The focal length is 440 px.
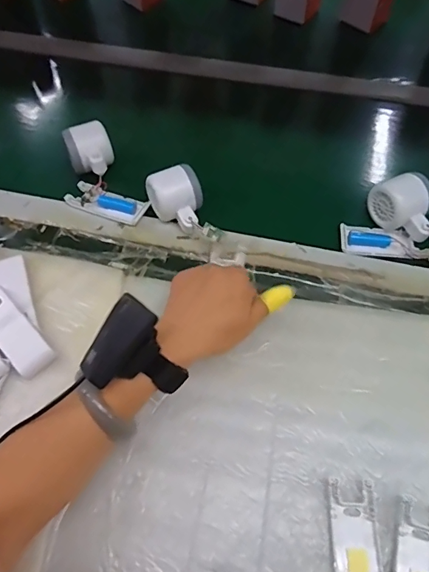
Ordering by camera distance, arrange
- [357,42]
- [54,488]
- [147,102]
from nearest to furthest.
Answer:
[54,488] → [357,42] → [147,102]

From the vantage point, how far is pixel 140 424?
0.420m

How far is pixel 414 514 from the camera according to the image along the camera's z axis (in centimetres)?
37.0

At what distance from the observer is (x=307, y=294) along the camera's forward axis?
1.629 feet

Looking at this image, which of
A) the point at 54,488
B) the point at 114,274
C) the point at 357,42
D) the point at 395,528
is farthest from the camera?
the point at 357,42

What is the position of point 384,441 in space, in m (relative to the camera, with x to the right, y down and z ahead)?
(0.158, 0.144, 0.402)

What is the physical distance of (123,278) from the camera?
0.502 m

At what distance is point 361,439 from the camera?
0.405 meters

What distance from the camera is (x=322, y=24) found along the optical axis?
82.8cm

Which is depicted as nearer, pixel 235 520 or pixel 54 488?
pixel 54 488

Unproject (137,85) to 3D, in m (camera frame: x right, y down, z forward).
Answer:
(-0.169, -0.437, 0.957)

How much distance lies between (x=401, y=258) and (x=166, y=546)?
1.300ft

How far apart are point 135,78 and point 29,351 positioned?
73.5 centimetres

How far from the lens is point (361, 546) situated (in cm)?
36.4

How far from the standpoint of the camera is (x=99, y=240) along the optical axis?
0.533 m

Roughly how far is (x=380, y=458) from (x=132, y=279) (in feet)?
1.026

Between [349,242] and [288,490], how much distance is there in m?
0.291

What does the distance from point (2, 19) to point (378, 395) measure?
98.2 centimetres

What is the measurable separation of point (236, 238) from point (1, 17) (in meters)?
0.746

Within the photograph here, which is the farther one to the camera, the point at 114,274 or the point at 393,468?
the point at 114,274

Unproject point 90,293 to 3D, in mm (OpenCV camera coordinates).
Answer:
(-139, 8, 488)

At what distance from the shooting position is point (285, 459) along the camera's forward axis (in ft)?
1.327

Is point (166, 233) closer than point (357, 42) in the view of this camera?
Yes
